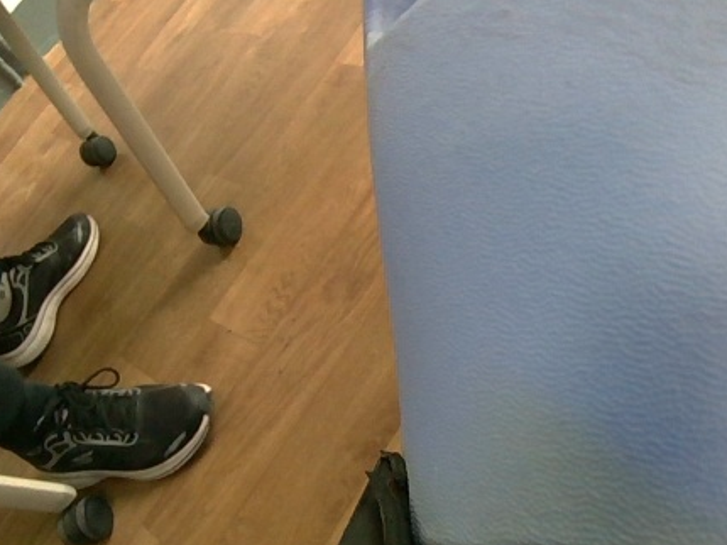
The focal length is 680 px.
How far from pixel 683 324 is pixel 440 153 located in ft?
0.10

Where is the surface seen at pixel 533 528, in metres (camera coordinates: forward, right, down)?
(0.066, 0.017, 0.026)

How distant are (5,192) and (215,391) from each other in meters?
0.79

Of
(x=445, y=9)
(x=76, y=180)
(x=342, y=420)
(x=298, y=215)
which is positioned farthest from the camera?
(x=76, y=180)

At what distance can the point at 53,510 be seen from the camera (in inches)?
30.00

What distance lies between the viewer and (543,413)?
0.07 m

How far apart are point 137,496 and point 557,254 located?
799 mm

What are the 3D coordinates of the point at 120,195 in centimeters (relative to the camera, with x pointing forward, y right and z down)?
(111.9, -40.0, -12.5)

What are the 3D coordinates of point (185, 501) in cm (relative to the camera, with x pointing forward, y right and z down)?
(73.3, -20.0, 25.6)

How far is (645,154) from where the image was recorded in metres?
0.06

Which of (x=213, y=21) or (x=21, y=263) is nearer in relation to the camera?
(x=21, y=263)

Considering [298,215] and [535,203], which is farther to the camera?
[298,215]

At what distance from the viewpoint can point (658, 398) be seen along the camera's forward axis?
0.200 ft

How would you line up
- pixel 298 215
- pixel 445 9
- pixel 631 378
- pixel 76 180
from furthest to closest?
pixel 76 180 → pixel 298 215 → pixel 445 9 → pixel 631 378

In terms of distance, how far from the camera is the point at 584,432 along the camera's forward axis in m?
0.06

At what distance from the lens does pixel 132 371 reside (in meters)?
0.88

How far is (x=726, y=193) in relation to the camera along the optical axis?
0.201ft

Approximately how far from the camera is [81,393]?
76.5 centimetres

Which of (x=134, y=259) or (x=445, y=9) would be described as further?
(x=134, y=259)

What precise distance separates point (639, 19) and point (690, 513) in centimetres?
4.7

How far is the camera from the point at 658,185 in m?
0.06

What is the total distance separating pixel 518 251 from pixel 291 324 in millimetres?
742

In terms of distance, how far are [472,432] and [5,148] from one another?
1.58 m
